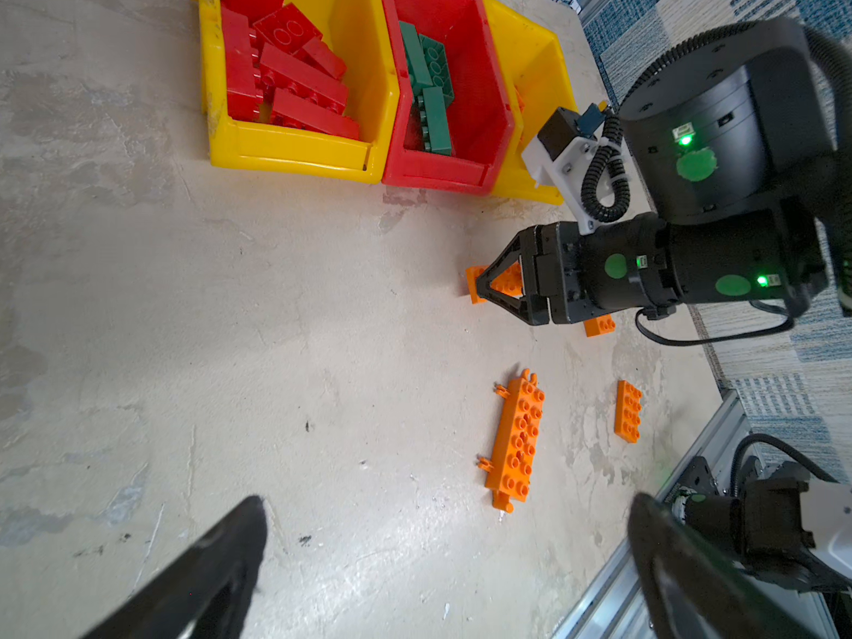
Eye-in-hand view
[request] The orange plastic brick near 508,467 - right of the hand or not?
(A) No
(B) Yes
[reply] B
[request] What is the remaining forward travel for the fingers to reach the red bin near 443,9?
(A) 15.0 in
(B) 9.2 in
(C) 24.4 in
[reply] A
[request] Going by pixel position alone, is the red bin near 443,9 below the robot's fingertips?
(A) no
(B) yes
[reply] A
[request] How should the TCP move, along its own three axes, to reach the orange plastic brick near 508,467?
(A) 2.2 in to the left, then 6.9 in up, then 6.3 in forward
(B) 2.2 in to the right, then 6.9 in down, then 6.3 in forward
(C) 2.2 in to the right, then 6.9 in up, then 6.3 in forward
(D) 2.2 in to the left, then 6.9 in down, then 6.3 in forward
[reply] B
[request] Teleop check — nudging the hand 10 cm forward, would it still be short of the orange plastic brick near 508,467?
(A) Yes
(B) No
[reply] A
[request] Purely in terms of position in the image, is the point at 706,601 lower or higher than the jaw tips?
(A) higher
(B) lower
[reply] B
